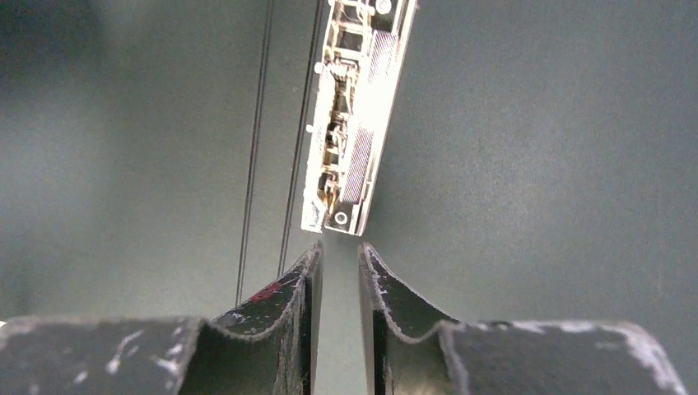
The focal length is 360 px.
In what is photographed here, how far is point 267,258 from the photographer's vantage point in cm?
17.5

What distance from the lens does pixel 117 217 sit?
177 mm

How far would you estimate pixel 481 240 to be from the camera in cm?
16.0

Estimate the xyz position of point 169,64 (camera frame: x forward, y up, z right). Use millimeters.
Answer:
(150, 58, -76)

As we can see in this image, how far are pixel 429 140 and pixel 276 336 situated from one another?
0.11 metres

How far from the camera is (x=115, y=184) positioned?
171mm

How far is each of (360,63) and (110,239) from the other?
153mm

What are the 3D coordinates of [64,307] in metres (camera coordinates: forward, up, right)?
(0.199, -0.061, -0.162)

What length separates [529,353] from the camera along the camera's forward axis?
0.03m

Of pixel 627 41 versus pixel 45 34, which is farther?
pixel 45 34

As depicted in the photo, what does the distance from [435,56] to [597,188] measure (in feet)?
0.28

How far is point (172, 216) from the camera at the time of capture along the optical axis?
0.17 metres

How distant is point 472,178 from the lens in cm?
15.1

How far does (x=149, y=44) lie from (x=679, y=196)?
0.23 meters

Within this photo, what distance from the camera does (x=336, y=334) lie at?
7.25 inches

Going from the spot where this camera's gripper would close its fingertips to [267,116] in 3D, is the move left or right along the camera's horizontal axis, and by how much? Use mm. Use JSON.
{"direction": "left", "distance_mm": 31}

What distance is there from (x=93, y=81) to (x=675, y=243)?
0.26 metres

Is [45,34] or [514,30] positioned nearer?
[514,30]

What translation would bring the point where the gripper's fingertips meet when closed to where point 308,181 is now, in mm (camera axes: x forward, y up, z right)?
(2, 28, -13)

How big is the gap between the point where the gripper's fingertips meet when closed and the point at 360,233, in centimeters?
1.5

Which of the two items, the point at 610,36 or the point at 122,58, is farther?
the point at 122,58

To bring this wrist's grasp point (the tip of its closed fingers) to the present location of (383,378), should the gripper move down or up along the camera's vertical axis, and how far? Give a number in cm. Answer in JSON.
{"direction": "down", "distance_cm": 1.7}

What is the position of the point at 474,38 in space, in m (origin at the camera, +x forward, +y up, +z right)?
(0.135, 0.062, 0.048)

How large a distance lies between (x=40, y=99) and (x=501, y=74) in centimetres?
20.3

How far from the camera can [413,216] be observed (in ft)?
0.52
